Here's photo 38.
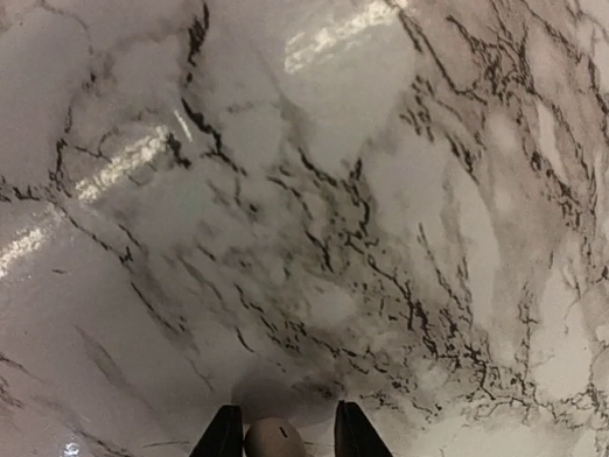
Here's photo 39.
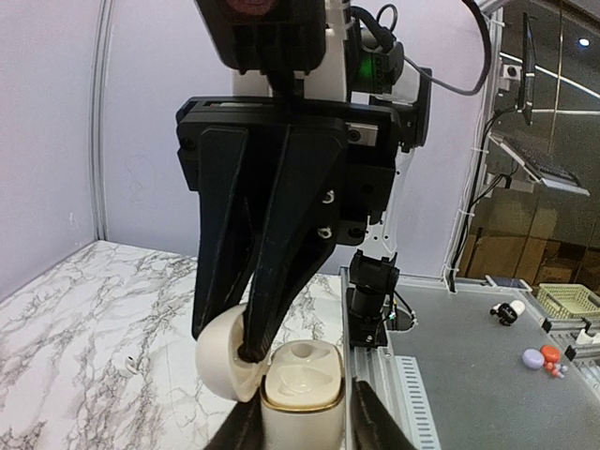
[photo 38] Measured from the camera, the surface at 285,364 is 0.091 m away.
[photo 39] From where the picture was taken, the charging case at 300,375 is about 0.078 m away.
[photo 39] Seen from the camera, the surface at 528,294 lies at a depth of 0.746 m.
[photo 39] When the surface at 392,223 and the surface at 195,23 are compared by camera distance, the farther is the surface at 195,23.
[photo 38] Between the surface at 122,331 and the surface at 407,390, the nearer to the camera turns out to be the surface at 122,331.
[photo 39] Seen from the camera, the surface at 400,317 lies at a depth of 0.618 m.
